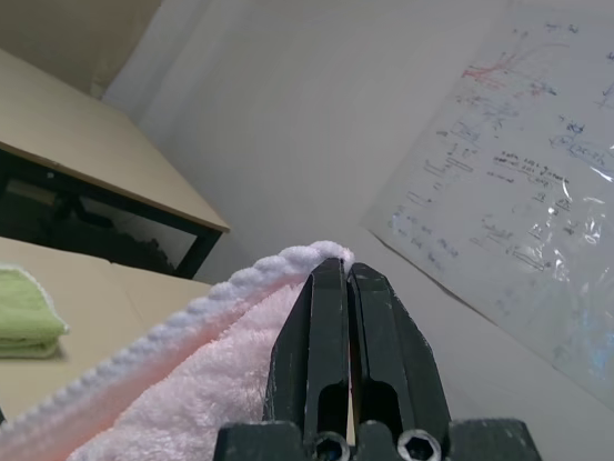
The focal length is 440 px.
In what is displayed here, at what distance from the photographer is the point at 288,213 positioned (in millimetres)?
1999

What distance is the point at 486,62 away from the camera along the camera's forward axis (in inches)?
64.06

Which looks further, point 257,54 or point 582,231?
point 257,54

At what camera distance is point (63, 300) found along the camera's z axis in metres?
0.612

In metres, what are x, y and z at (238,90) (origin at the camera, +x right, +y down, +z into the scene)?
(-0.386, -0.784, 2.453)

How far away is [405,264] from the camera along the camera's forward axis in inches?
63.02

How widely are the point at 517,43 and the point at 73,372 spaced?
170.8 cm

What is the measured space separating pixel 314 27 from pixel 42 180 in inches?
63.99

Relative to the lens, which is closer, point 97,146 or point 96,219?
point 97,146

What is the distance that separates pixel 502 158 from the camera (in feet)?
4.932

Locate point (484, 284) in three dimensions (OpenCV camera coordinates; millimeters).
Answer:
(578, 179, 1421)

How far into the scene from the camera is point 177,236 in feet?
7.986

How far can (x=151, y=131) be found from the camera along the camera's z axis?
2.811m

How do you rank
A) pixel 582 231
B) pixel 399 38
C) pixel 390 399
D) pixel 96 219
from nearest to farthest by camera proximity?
pixel 390 399 < pixel 582 231 < pixel 399 38 < pixel 96 219

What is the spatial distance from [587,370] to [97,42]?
2.721m

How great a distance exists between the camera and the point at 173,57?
272.6cm

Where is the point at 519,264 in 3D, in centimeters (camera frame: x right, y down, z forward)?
(66.7, 11.0, 137.4)

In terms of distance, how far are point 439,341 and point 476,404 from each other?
0.221m

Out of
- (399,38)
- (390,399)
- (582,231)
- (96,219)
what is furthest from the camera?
(96,219)

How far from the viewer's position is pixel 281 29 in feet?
7.787

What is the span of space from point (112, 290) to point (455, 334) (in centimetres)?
110.9

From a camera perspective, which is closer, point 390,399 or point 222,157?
point 390,399

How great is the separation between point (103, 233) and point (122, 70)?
3.266 feet
